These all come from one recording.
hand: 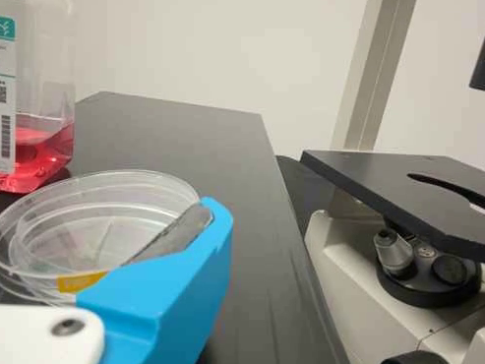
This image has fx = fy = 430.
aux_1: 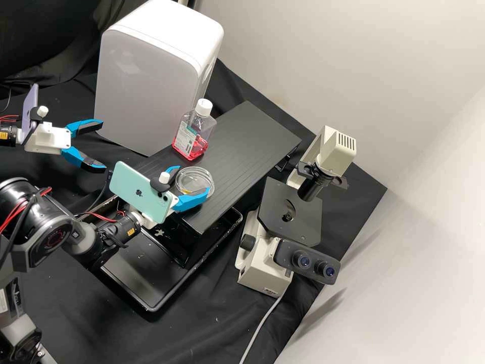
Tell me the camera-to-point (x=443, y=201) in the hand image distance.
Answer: 30.8 cm.
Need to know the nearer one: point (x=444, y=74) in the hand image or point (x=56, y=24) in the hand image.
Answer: Point (x=56, y=24) in the hand image.
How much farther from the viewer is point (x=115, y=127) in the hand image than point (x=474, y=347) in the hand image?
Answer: 17.4 cm.
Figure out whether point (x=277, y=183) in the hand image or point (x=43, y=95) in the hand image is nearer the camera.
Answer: Point (x=43, y=95) in the hand image.
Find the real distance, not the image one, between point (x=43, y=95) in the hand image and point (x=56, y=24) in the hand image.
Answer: 4.6 cm.
